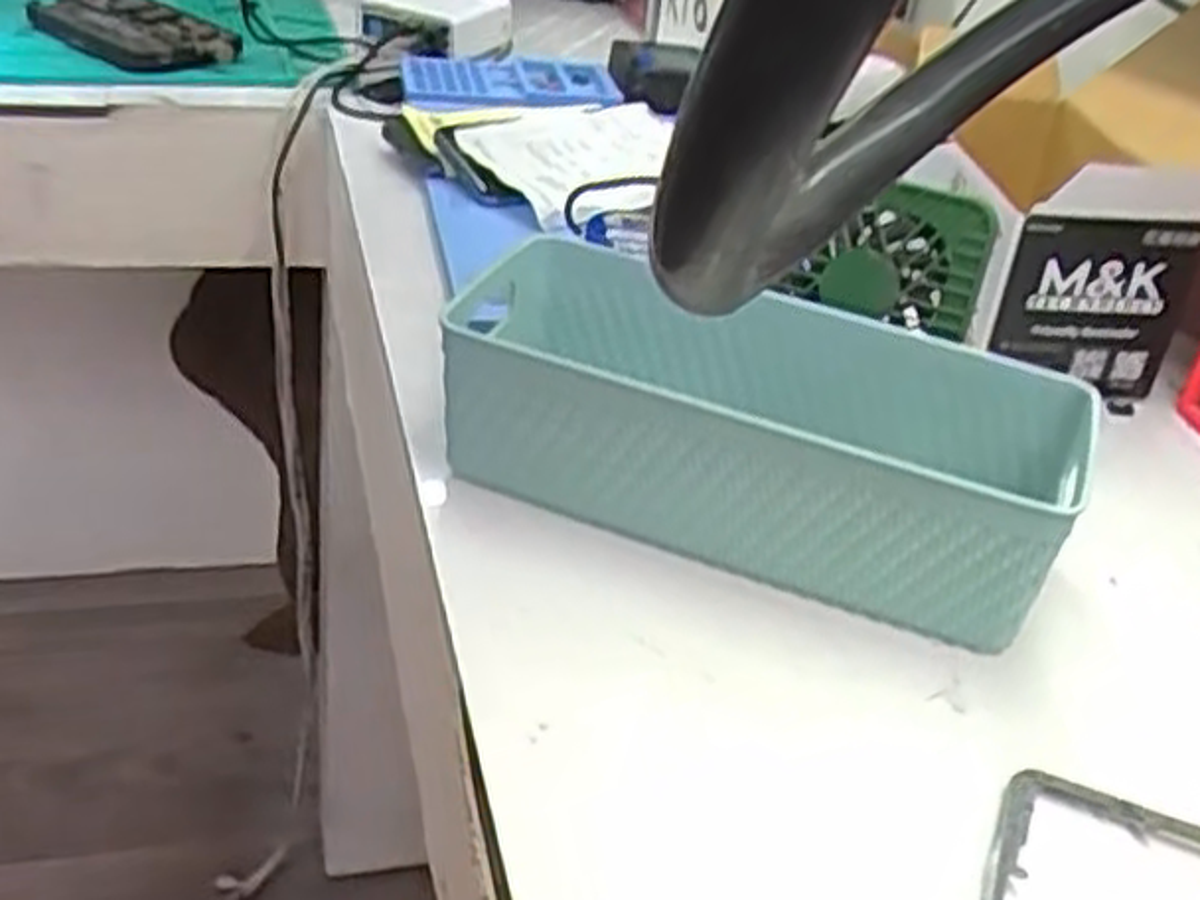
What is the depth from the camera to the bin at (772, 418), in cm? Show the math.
Opposite edges: (440, 325), (1075, 523)
Actual size across the line of sight ≈ 26.0 cm
Size in pixels = √((1075 − 440)² + (523 − 325)²) = 665 px
Focal length ≈ 1280 px
Depth = focal length × actual size / size in pixels = 1280 × 26.0 / 665 = 50.0 cm
